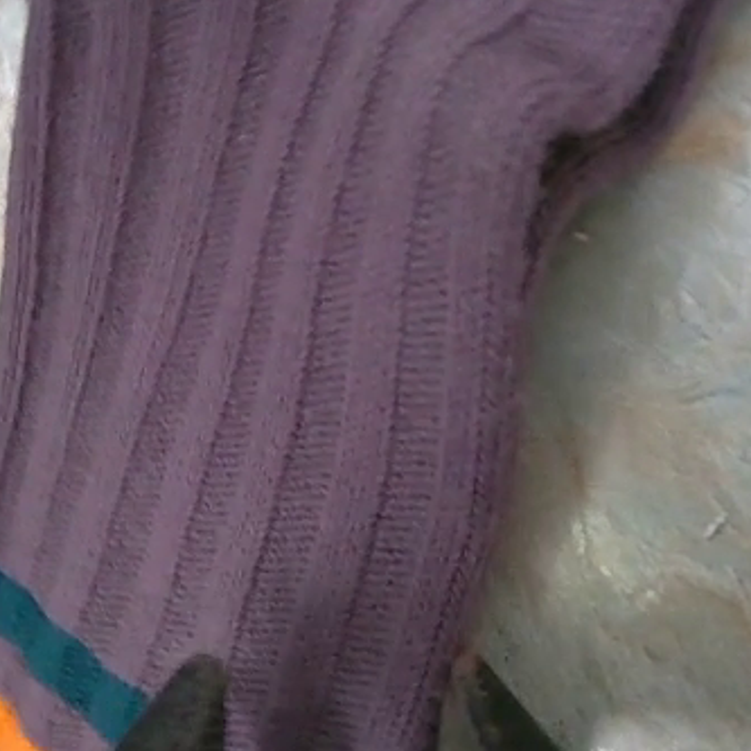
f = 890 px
fingers to the sock forward along the tool axis: 3.2 cm
wrist-cam fingertip alignment to the sock: left 0.3 cm, up 6.2 cm
